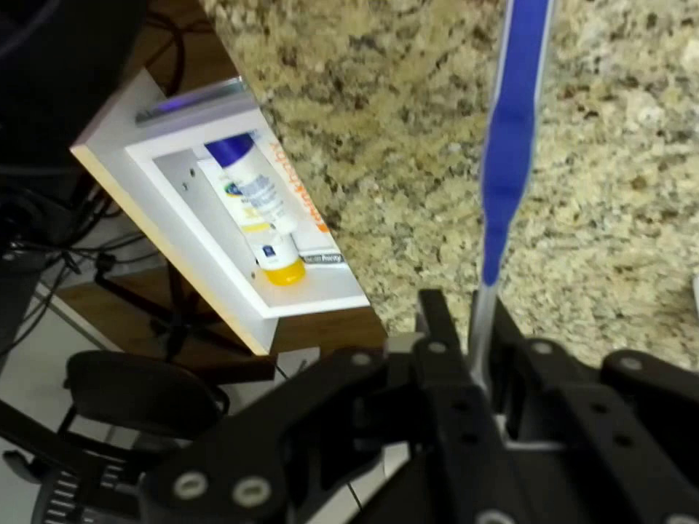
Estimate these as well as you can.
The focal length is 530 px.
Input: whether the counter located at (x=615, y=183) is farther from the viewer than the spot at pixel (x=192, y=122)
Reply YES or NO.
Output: NO.
